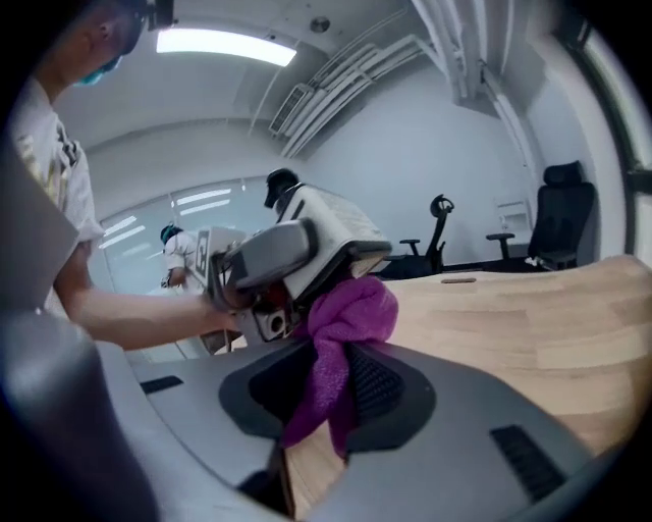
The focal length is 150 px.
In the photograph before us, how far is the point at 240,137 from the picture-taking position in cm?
197.2

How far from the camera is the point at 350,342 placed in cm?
9.5

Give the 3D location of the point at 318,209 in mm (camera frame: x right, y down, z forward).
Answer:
(-6, -29, 83)

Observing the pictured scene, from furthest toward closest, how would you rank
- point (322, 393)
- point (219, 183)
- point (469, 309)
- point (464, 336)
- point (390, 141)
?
point (219, 183)
point (390, 141)
point (469, 309)
point (464, 336)
point (322, 393)

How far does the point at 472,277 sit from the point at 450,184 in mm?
1629

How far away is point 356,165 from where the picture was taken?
2.065 metres

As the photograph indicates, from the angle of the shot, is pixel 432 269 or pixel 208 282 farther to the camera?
pixel 432 269

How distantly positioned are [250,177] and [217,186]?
52.9 centimetres

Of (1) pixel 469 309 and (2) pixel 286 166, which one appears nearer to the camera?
(1) pixel 469 309

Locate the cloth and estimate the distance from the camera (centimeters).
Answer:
[340, 325], 9.7 centimeters

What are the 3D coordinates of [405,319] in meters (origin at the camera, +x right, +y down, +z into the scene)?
(0.205, 0.155, 0.374)

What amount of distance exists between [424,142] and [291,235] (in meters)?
2.201

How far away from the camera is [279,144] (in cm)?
242.5

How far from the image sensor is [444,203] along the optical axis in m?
1.154

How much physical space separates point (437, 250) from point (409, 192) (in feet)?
2.987

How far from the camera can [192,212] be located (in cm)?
163.1

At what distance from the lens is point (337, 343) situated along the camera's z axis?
0.095 metres

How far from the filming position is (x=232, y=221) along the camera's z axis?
1985 millimetres
